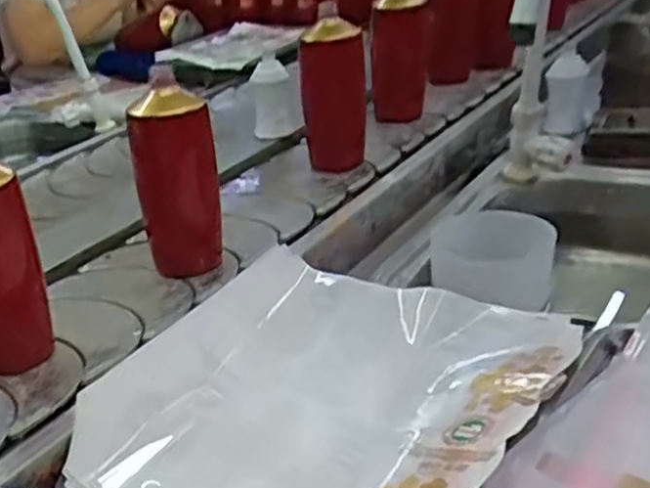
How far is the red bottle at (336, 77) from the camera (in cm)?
104.7
